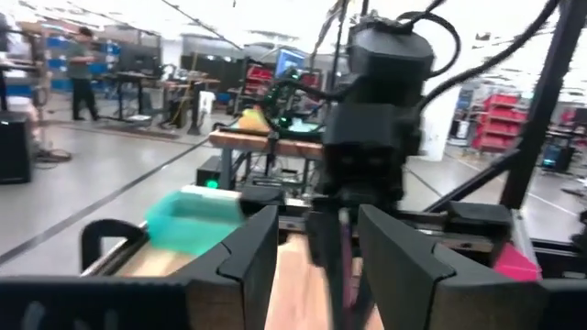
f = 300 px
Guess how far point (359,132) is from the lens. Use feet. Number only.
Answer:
0.6
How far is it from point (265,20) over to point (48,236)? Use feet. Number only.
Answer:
13.7
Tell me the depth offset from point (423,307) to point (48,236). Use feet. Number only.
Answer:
6.2
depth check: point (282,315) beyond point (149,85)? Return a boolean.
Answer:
False
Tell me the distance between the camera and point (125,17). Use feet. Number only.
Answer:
15.9
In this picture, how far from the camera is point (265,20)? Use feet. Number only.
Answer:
15.7
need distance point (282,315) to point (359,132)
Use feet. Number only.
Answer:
1.1
